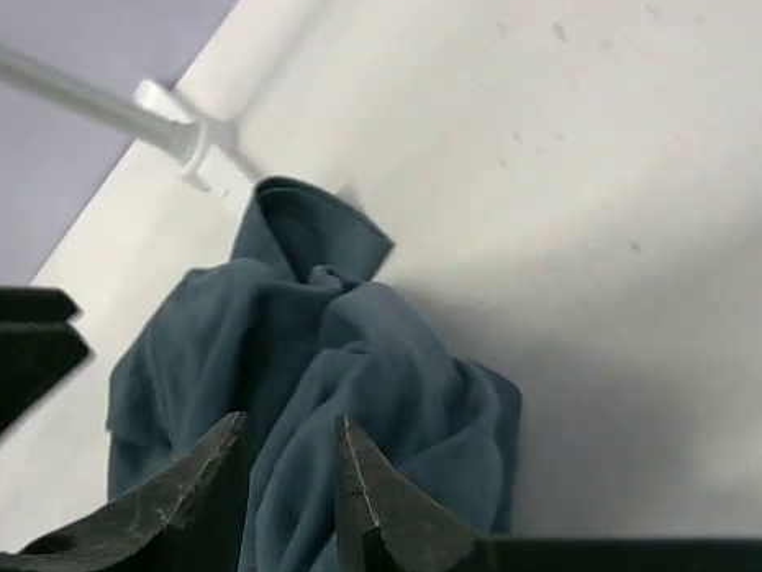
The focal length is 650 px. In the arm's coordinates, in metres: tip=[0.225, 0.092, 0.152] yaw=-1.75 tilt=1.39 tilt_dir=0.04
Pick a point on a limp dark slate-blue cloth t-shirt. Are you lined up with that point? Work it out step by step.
Limp dark slate-blue cloth t-shirt: pixel (284, 336)
Going straight down, the gripper lands at: (472, 475)
Gap right in the picture ≈ -0.072 m
Gap up in the picture ≈ 0.065 m
Picture right, in the arm's axes = (cos(yaw), sin(yaw)) = (cos(-1.75), sin(-1.75)) = (-0.178, -0.984)
Picture up, in the arm's axes = (-sin(yaw), cos(yaw)) = (0.984, -0.178)
Move = gap right × picture right + gap up × picture up = -0.072 × (-0.178, -0.984) + 0.065 × (0.984, -0.178) = (0.077, 0.059) m
Goal = tip + move = (0.225, 0.092) + (0.077, 0.059) = (0.302, 0.151) m
Distance to move = √(0.077² + 0.059²) = 0.097 m
Lined up (within 0.02 m)? 0.097 ≥ 0.02, so no
